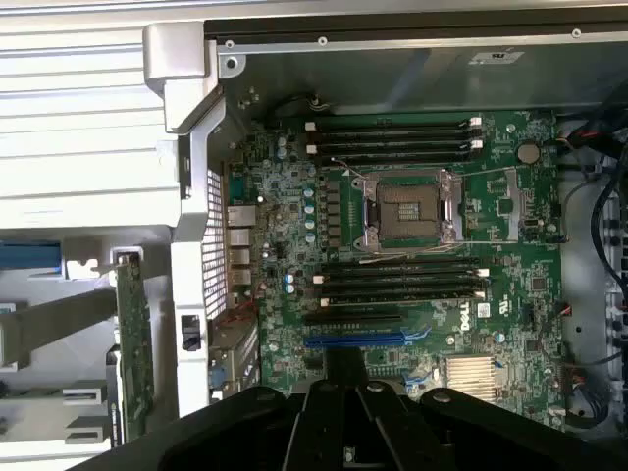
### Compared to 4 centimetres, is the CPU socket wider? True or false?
True

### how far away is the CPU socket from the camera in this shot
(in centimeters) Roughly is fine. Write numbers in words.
Thirty-five centimetres

